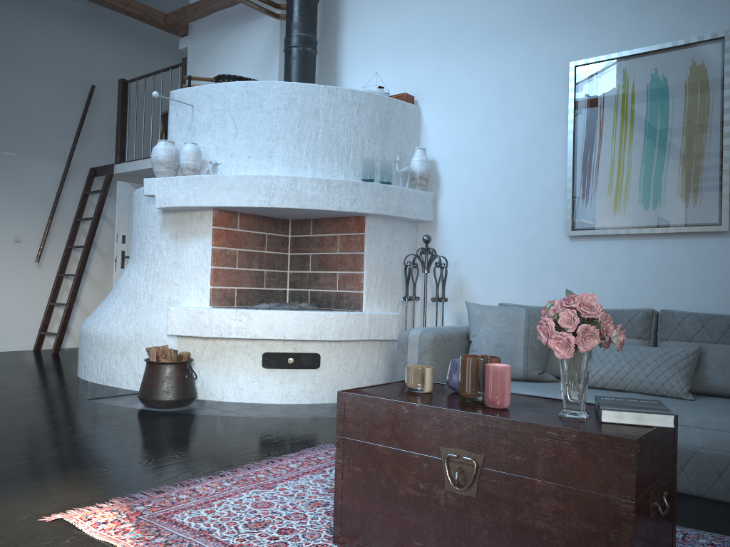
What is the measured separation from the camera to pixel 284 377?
4.49 meters

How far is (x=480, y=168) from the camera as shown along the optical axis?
4.74 metres

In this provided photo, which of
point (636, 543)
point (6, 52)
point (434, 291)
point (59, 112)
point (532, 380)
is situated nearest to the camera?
point (636, 543)

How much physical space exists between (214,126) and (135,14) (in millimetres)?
2528

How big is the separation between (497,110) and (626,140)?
3.26ft

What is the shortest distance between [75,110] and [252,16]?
2.98m

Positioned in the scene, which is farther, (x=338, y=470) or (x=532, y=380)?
(x=532, y=380)

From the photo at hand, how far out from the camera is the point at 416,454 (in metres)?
1.84

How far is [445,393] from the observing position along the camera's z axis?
2062 mm

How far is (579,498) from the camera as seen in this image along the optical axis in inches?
60.9

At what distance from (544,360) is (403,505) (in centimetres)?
187

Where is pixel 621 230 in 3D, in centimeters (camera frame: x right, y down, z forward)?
(164, -28, 405)

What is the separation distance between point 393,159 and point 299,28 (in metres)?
1.52

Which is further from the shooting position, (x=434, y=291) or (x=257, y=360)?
(x=434, y=291)

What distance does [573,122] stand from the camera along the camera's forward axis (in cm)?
428

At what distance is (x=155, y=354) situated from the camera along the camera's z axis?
4.17 m

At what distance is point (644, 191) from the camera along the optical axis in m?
3.98

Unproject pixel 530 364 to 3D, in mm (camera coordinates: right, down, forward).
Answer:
(898, 494, 3439)

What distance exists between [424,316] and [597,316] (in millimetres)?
2940

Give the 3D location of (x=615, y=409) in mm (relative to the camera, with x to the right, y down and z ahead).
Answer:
(660, 360, 1665)

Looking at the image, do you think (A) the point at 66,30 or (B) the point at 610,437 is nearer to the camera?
(B) the point at 610,437

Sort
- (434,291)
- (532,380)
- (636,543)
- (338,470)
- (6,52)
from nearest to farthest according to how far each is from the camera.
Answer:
(636,543) → (338,470) → (532,380) → (434,291) → (6,52)

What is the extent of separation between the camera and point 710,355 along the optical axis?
3144 millimetres
